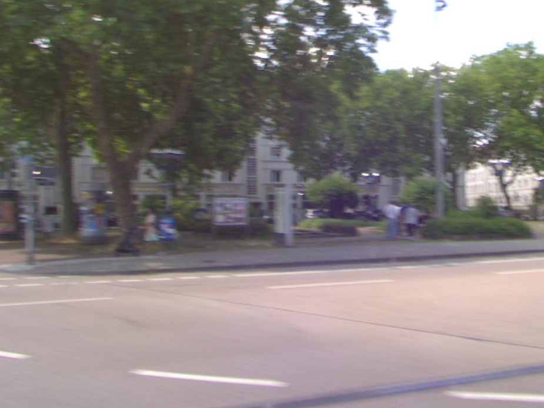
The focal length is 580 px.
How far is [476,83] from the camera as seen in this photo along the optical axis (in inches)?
2269

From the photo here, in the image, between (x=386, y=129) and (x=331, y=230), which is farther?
(x=386, y=129)

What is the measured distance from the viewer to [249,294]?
1064 centimetres

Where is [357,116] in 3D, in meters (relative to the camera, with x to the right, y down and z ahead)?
(7.70, -7.49, 50.78)

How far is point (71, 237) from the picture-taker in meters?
30.8

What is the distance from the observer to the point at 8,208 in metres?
34.9

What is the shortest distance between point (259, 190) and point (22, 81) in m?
45.5

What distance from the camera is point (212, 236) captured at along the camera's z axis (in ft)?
94.1

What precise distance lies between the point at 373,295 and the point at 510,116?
5414 centimetres

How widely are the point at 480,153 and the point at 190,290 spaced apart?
6878cm

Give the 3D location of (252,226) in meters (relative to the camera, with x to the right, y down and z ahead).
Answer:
(-0.87, 1.03, 28.24)

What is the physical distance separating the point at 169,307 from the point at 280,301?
1.76 m

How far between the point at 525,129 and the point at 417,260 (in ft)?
136

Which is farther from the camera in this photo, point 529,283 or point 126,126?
point 126,126

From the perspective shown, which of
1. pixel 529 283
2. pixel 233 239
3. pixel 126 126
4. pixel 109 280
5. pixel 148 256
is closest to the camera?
pixel 529 283

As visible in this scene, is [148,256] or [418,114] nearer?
[148,256]

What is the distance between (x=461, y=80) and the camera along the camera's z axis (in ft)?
186

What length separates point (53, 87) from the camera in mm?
27050

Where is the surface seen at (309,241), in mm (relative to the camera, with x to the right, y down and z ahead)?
(1714, 1621, 25657)

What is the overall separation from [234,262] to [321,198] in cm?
2510

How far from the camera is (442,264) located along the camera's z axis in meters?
16.6

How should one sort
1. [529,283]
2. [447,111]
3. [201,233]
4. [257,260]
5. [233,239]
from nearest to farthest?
[529,283]
[257,260]
[233,239]
[201,233]
[447,111]

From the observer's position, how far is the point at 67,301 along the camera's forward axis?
1018 centimetres
